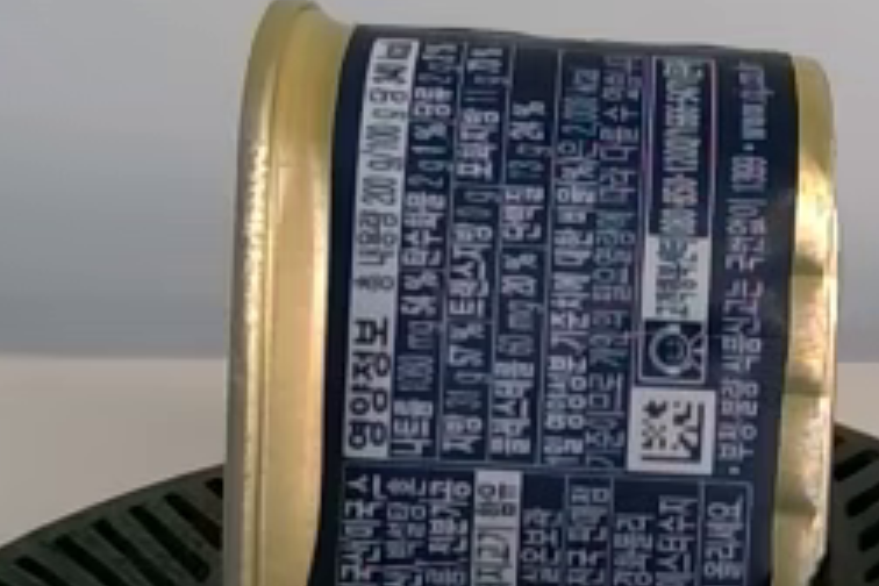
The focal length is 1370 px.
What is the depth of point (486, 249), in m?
0.104
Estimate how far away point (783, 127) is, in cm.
10.6
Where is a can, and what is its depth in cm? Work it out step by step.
Position in the image: (538, 263)
Edge pixels: (227, 531), (823, 555)
Size in pixels = sqrt((823 - 227)^2 + (555 - 531)^2) = 596 px
Actual size ≈ 4.6 cm
Distance from the camera = focal length * actual size / size in pixels = 1370 * 4.6 / 596 = 10.6 cm
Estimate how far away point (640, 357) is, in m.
0.104
